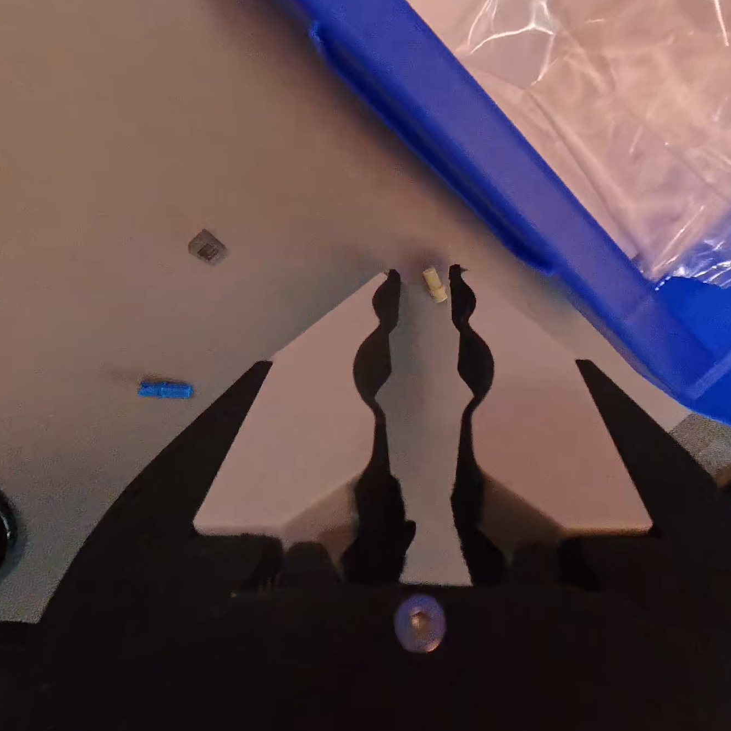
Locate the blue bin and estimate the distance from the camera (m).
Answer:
(412, 56), 0.085 m

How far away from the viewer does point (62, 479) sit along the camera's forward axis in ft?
0.62

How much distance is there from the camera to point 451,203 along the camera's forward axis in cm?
14.6

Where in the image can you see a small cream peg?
(433, 285)

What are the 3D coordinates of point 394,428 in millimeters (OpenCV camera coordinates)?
(14, 24, 184)

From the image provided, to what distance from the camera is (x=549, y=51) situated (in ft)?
0.33

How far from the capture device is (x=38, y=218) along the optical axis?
14.8 centimetres

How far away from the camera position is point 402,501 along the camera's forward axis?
19.8 cm

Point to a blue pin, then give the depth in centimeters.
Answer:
(165, 389), 16.8 centimeters

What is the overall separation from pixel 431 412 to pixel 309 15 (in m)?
0.14

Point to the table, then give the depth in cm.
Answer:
[40,74], 13.1 cm

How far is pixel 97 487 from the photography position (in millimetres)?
191

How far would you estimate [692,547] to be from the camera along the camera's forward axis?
0.191ft

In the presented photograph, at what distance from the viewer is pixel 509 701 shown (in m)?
0.05

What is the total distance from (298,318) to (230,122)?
0.07 metres

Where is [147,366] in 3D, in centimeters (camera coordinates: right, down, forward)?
(-7.5, -0.1, 17.0)
